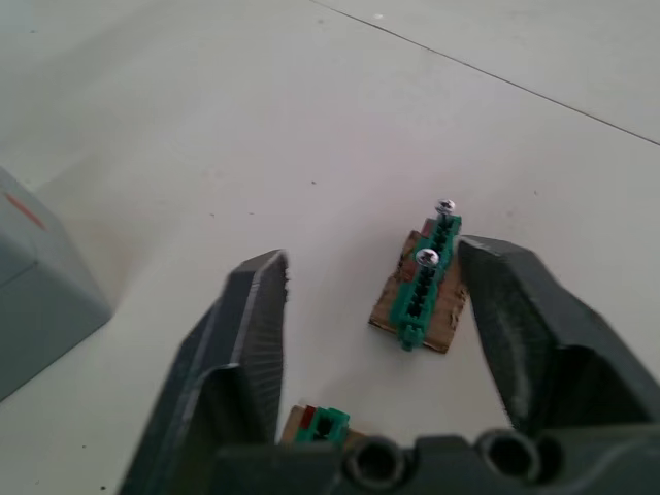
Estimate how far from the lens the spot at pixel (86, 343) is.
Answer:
14.0 centimeters
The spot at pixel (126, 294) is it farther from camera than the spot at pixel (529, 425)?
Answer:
yes
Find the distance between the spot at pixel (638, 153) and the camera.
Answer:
16.8 centimeters
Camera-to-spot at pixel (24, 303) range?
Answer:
11.8 centimeters
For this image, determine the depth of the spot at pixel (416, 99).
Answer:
19.9 centimeters
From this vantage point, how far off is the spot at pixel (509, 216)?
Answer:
15.2 centimeters
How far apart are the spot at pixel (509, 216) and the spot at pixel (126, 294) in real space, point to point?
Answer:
14.7 centimeters
